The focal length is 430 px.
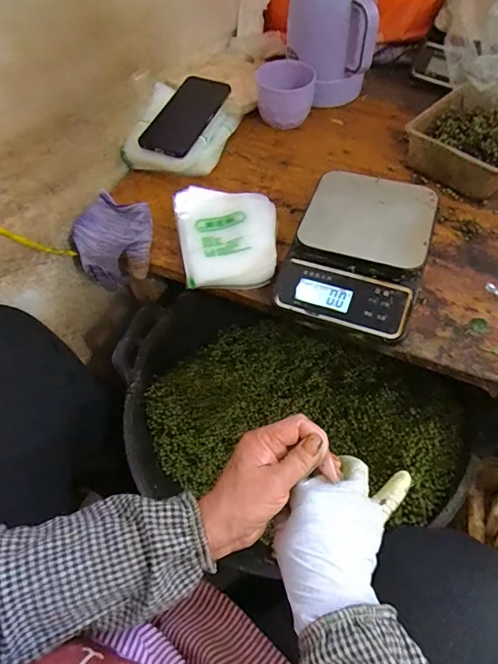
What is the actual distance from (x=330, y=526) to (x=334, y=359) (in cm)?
41.8

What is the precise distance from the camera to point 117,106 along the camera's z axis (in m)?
0.624

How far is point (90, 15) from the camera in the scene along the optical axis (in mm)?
484

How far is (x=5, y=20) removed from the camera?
1.329ft

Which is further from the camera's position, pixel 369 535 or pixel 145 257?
pixel 145 257

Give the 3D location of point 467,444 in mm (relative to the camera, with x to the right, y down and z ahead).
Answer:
(278, 143, 551)

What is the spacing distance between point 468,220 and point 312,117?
13.16 inches

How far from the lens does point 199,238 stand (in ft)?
1.831

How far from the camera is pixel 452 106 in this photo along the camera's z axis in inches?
25.70

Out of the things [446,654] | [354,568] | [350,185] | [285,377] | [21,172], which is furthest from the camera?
[285,377]

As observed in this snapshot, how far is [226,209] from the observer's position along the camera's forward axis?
22.87 inches

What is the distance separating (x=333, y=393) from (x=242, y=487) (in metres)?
0.367

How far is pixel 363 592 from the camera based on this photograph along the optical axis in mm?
304

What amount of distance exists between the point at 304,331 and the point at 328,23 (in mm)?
502

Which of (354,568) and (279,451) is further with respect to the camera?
(279,451)

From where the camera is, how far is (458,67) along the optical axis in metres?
0.702

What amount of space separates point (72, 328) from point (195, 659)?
0.462m

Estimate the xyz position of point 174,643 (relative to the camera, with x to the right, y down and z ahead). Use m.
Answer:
(-0.065, 0.274, 0.380)

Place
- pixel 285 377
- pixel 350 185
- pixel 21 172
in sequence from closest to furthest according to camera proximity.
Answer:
pixel 21 172 < pixel 350 185 < pixel 285 377

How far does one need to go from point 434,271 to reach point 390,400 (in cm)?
19.6

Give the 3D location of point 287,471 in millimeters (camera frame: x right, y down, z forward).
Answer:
(29, 107, 330)

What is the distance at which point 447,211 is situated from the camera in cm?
59.5

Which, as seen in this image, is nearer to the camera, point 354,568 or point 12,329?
point 354,568
